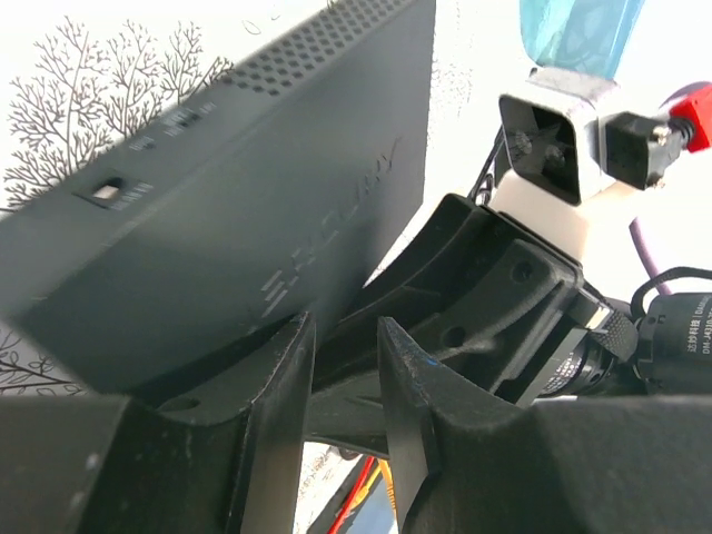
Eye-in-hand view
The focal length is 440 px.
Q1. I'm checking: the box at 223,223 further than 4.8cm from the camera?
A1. yes

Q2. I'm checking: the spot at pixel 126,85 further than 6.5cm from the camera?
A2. yes

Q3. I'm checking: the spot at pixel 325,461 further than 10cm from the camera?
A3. yes

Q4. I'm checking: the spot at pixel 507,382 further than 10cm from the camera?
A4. yes

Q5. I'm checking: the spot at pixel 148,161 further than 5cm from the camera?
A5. yes

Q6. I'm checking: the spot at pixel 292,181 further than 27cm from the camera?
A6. no

